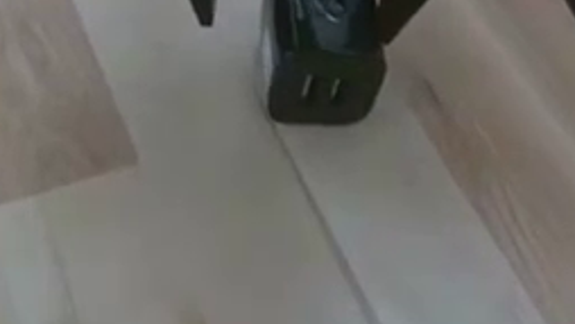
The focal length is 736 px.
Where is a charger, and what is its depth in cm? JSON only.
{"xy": [317, 41], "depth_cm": 20.4}
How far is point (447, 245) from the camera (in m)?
0.212
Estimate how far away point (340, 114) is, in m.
0.221
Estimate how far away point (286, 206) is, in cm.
21.5
